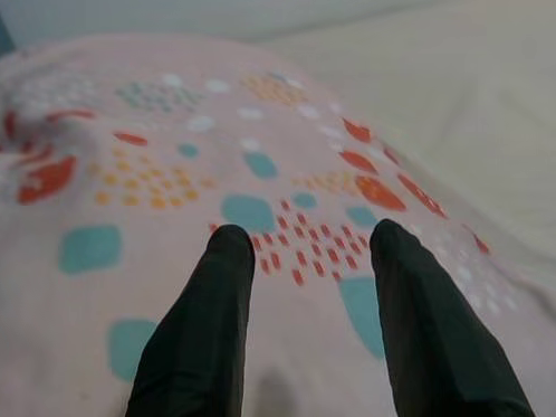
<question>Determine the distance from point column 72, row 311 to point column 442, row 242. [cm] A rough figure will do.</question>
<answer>Approximately 18 cm.</answer>
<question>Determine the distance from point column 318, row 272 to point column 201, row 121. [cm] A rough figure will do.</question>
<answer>Approximately 15 cm.</answer>
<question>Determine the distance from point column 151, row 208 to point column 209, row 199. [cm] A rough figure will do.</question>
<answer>Approximately 3 cm.</answer>
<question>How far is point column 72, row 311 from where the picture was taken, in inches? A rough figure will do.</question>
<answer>I'd estimate 6 in.</answer>
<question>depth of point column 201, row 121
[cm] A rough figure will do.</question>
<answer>It's about 31 cm away.</answer>
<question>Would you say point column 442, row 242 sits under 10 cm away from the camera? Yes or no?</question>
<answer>no</answer>
